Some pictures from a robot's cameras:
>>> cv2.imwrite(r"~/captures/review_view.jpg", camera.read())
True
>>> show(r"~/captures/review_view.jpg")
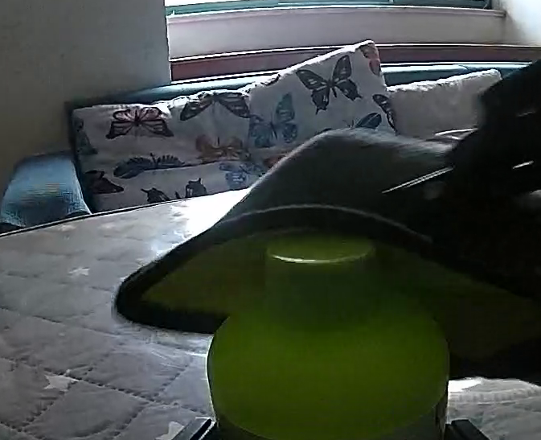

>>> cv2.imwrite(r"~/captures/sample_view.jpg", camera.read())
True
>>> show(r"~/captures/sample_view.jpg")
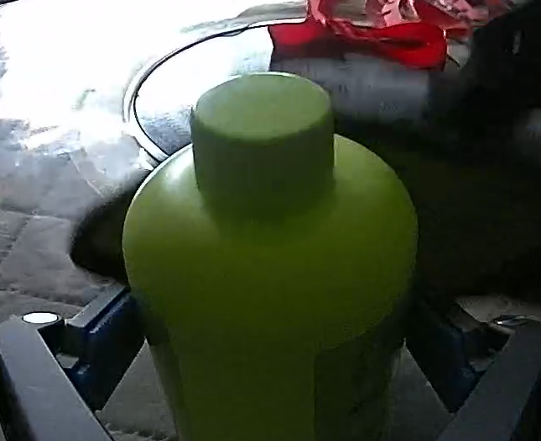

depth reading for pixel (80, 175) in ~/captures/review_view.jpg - 179.4 cm
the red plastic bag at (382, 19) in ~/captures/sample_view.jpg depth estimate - 46.3 cm
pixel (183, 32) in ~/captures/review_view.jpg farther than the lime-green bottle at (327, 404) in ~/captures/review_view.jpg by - 252.9 cm
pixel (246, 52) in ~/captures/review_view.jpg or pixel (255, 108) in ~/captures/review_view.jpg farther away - pixel (246, 52) in ~/captures/review_view.jpg
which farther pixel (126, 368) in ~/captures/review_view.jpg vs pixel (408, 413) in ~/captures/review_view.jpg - pixel (126, 368) in ~/captures/review_view.jpg
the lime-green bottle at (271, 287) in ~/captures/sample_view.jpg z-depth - 10.3 cm
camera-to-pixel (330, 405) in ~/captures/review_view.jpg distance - 10.9 cm
